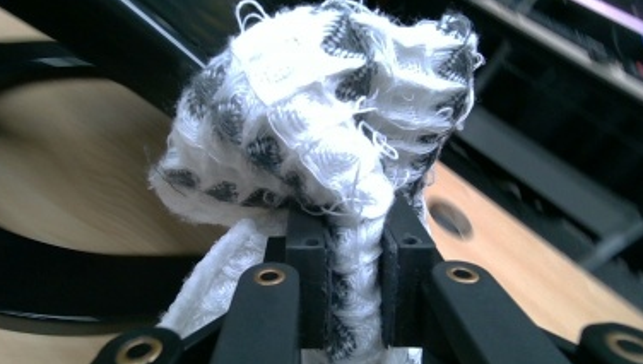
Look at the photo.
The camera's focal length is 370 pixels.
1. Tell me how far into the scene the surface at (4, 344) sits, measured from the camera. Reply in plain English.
The surface at (4, 344) is at a depth of 15.3 centimeters.
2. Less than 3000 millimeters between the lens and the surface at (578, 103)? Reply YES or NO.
YES.
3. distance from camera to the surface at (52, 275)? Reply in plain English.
Measured from the camera, the surface at (52, 275) is 17.8 centimeters away.
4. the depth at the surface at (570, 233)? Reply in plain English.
The camera sees the surface at (570, 233) at a depth of 173.2 centimeters.
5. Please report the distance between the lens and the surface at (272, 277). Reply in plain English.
In this image, the depth of the surface at (272, 277) is roughly 6.9 centimeters.
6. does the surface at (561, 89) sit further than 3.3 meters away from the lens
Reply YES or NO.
NO.
